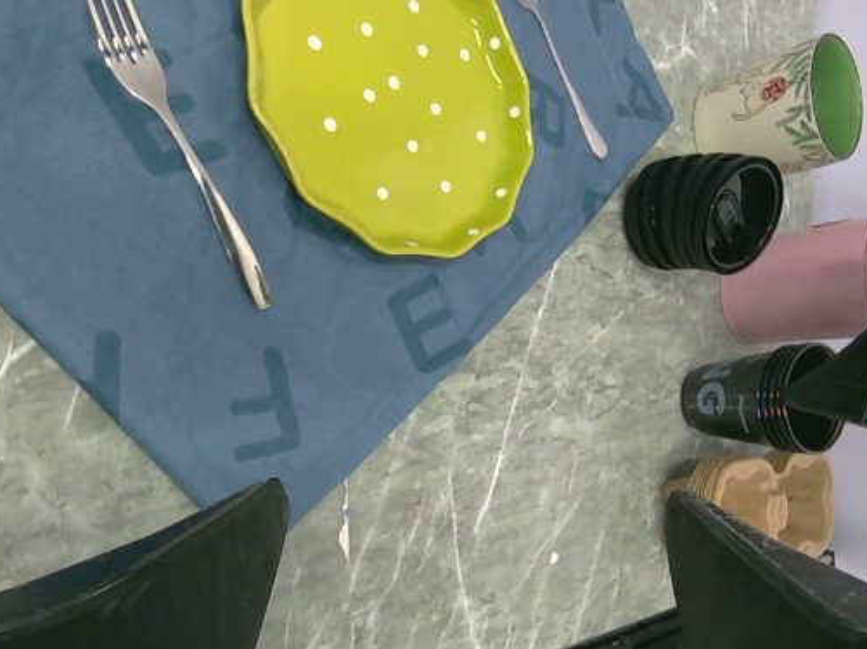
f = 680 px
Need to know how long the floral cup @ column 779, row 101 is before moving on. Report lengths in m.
Looks like 0.147 m.
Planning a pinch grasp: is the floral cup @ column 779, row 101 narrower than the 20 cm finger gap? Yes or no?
yes
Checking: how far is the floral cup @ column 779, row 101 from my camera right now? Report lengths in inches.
Close to 22.0 in.
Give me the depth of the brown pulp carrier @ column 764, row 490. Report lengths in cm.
I'd say 60.4 cm.
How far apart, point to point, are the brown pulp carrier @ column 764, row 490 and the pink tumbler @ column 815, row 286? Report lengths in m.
Roughly 0.186 m in a straight line.
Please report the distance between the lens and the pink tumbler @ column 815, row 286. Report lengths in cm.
Close to 59.4 cm.
